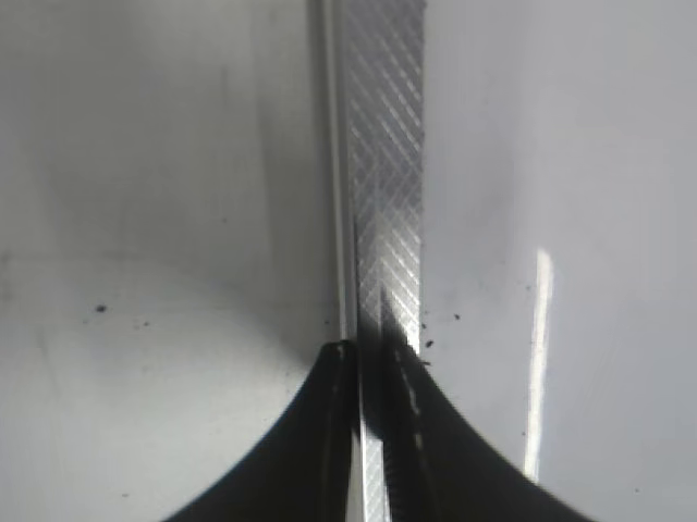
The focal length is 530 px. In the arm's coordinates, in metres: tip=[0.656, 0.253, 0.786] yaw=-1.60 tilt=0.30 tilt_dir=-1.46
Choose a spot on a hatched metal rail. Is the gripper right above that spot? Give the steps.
Hatched metal rail: at (387, 163)
Where the gripper would land: (349, 381)
Error right in the image ≈ 0.004 m
Error up in the image ≈ 0.054 m
Image right, in the arm's axes = (cos(yaw), sin(yaw)) = (cos(-1.60), sin(-1.60)) = (-0.029, -1.000)
Image up, in the arm's axes = (-sin(yaw), cos(yaw)) = (1.000, -0.029)
Move = error right × image right + error up × image up = 0.004 × (-0.029, -1.000) + 0.054 × (1.000, -0.029) = (0.054, -0.006) m
Target = tip + move = (0.656, 0.253) + (0.054, -0.006) = (0.710, 0.247) m
Distance to move = √(0.054² + (-0.006)²) = 0.054 m
Lined up (within 0.02 m)? 0.054 ≥ 0.02, so no
